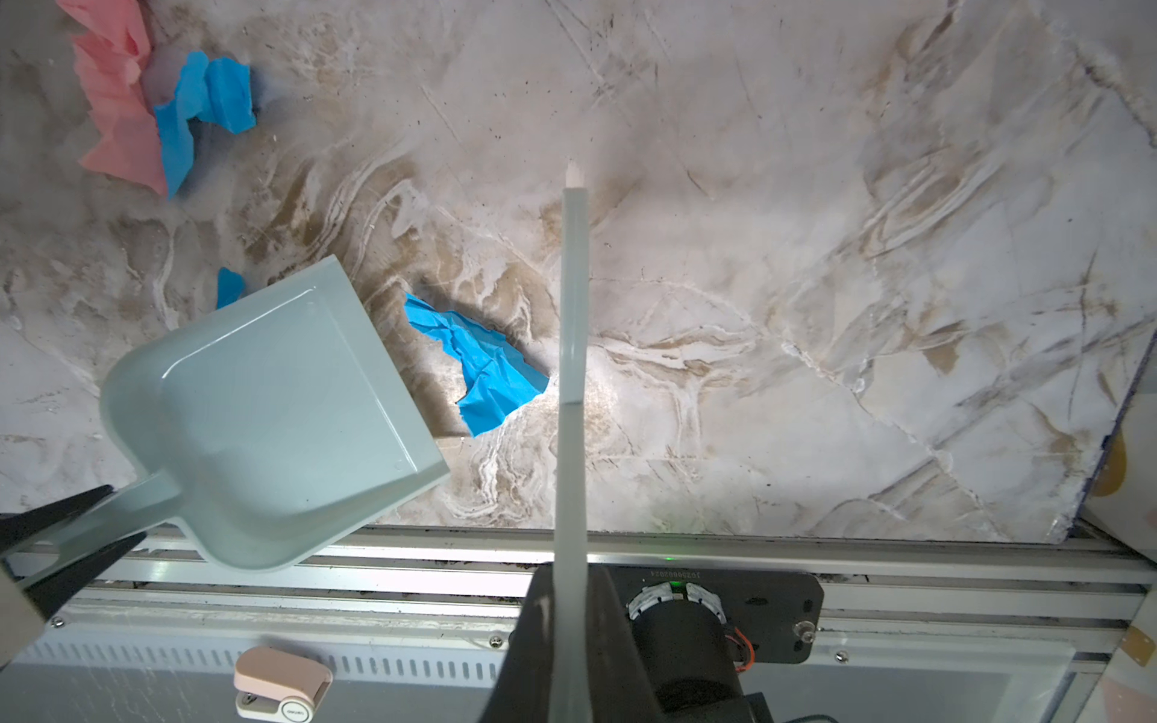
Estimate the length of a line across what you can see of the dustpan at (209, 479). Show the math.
Physical span ≈ 11.6 cm
Edge pixels: (140, 347), (257, 571)
Span in pixels = √((257 − 140)² + (571 − 347)²) = 253 px
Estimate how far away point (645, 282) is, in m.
0.227
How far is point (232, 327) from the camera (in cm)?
20.5
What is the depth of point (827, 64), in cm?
19.3
